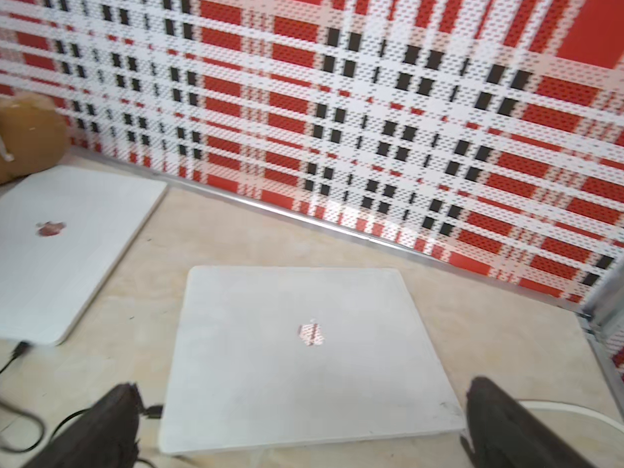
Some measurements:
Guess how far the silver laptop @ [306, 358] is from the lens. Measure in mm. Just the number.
384
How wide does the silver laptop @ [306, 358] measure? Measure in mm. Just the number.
215
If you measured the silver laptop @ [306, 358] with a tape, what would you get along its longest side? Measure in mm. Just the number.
308
